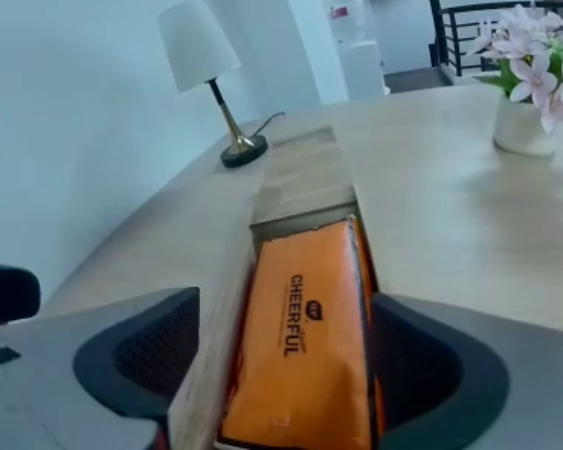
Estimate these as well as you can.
1. Need to know the nearer one: pixel (473, 246) or pixel (113, 272). Tell me briefly.
pixel (473, 246)
2. What's the distance to pixel (250, 9) from the camera position? (in metres) No need to be exact. Tell me briefly.
Roughly 0.73 m from the viewpoint.
3. How far back from the lens is pixel (373, 372)? (in metres) No need to be exact. Tell me briefly.
0.12 m or so.
4. What's the camera depth reading for pixel (499, 160)? (in metres) No need to be exact. Tell me briefly.
0.24 m.
5. how far away is pixel (398, 148) from the camera in this shot
(in metres) No need to be exact. Tell me briefly.
Around 0.36 m.
6. Please tell me the depth of pixel (334, 229) as seen from the camera. (in metres) No need to be exact. Tell me briefly.
Depth: 0.18 m.
